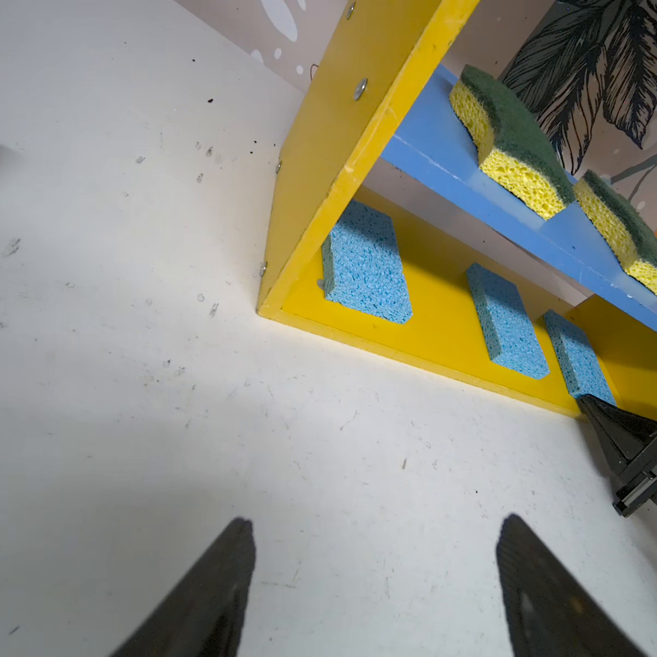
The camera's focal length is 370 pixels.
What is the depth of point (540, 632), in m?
0.074
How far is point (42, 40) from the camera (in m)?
0.272
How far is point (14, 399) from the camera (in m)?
0.157
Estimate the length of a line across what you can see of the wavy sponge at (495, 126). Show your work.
Real size ~ 11.1 cm
Endpoints: (461, 74), (554, 214)
Size in the image = sqrt((554 - 461)**2 + (214 - 74)**2) = 168 px
